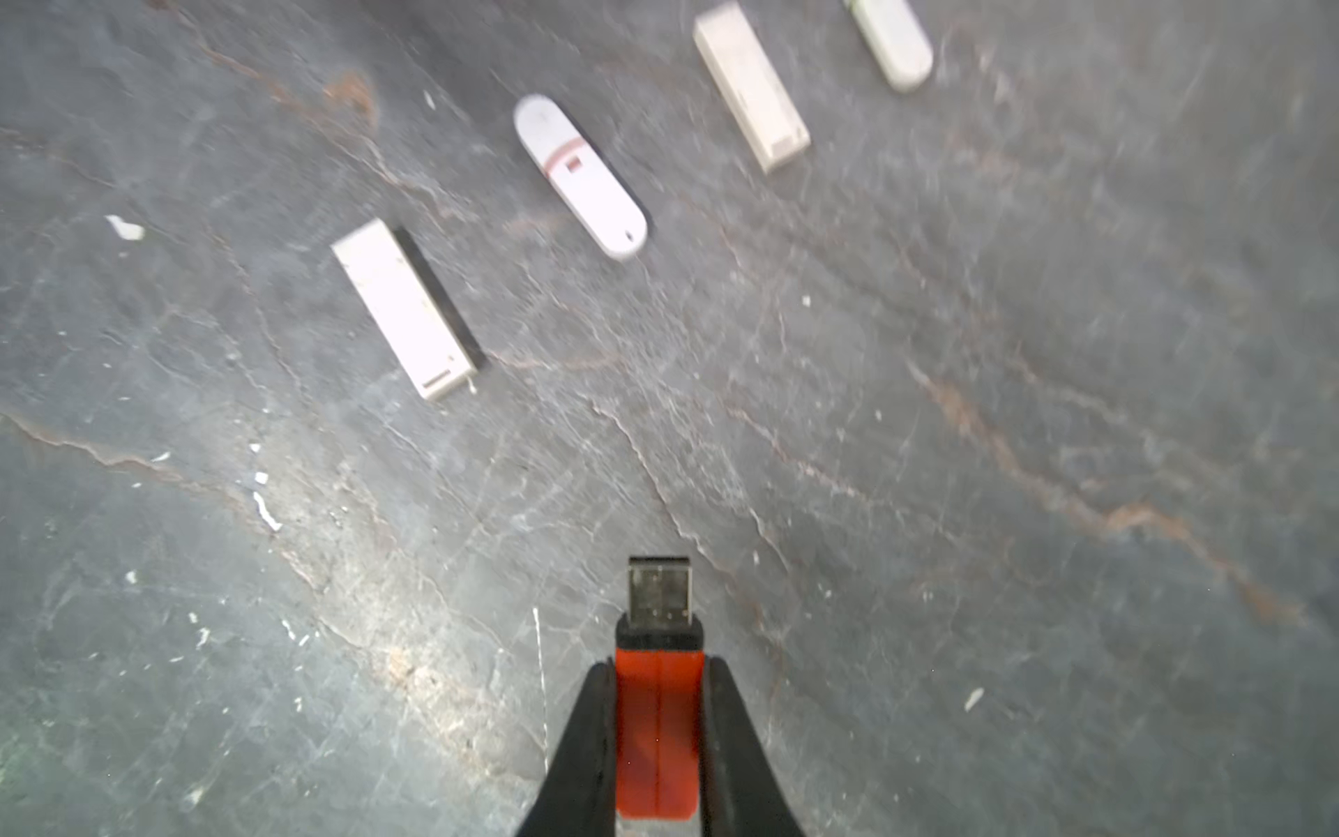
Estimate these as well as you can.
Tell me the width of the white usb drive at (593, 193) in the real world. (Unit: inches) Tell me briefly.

I'd put it at 0.7 in.

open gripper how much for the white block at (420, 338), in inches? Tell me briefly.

Best guess: 0.7 in.

